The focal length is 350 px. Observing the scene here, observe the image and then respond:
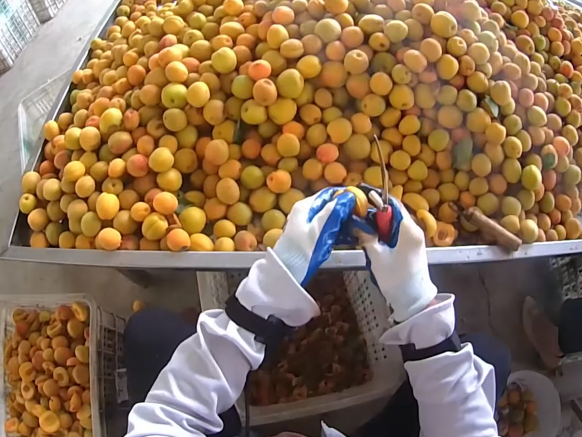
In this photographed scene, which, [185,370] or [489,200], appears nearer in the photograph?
[185,370]

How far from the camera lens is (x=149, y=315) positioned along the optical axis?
936mm

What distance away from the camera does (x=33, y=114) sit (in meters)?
0.96

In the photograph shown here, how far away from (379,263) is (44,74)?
1810 mm

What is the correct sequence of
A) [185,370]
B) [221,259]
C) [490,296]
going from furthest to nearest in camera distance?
[490,296]
[221,259]
[185,370]

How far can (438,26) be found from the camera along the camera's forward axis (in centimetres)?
52.0

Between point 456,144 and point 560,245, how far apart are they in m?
0.28

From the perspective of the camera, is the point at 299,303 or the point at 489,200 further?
the point at 489,200

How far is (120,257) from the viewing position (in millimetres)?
513

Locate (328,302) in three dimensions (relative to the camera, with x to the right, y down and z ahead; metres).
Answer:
(0.097, 0.215, 0.882)

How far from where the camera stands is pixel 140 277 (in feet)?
2.94

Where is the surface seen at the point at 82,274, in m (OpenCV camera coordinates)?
(-0.625, 0.170, 0.912)

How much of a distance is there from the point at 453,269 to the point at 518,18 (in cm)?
72.3

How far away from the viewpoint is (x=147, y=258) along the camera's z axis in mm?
518

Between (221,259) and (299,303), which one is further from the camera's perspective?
(221,259)

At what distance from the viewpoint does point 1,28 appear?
1.23 meters

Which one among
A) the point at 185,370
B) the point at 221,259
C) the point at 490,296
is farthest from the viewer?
the point at 490,296

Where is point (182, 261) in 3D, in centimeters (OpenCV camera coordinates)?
(-16.7, 6.6, 52.4)

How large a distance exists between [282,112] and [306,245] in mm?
302

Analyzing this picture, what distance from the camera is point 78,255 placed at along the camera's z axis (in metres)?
0.50

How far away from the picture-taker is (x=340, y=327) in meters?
0.84

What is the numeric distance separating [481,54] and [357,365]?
73.6 centimetres

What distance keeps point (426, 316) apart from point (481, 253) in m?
0.23
